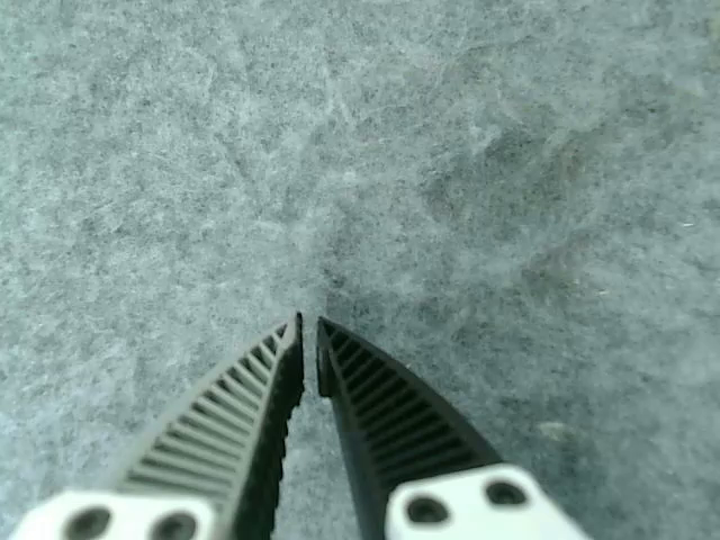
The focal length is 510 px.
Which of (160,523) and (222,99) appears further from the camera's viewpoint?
(222,99)

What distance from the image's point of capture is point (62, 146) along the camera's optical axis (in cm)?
17.1

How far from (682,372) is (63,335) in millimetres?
181

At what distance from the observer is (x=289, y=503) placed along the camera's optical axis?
0.452 ft

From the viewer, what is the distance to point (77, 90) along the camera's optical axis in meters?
0.177

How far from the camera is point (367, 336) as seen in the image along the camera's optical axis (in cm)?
15.1

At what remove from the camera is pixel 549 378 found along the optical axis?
0.146 m

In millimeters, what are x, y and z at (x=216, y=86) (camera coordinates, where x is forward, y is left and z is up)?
(176, 49, 64)

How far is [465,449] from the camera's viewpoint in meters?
0.089

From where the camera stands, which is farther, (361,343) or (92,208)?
(92,208)

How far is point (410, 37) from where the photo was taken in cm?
17.9

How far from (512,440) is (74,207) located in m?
0.152

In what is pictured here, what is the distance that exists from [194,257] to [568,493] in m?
0.127

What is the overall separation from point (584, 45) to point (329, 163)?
0.320 ft

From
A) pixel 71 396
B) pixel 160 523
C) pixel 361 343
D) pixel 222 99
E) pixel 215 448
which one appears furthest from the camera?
pixel 222 99

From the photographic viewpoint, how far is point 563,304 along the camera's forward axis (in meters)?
0.151

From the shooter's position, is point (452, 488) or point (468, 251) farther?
point (468, 251)

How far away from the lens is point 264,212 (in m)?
0.162

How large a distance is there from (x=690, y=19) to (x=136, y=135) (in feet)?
0.642

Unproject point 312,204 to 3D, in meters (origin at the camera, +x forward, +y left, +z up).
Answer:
(0.162, 0.015, 0.022)

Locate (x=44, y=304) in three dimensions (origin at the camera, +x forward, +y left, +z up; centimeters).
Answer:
(15.6, 9.6, -1.0)

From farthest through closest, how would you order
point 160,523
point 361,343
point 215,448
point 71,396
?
point 71,396
point 361,343
point 215,448
point 160,523

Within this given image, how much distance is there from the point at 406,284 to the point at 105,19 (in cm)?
14.7
